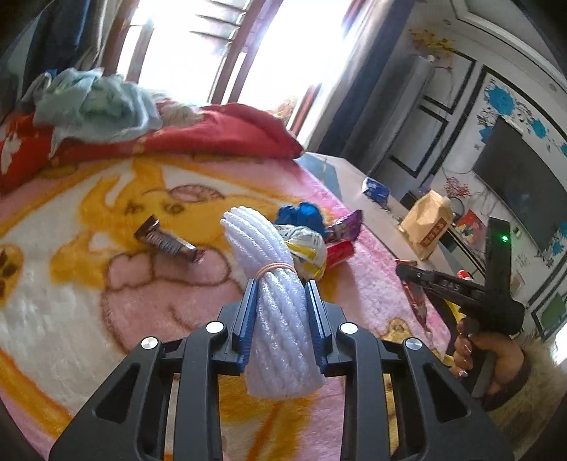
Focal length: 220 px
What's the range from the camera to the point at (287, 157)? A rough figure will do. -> 22 inches
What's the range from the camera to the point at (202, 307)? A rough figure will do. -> 7 inches
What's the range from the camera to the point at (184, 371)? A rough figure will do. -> 2 inches
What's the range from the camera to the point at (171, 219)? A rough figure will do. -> 10 inches
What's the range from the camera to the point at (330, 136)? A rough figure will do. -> 74 inches
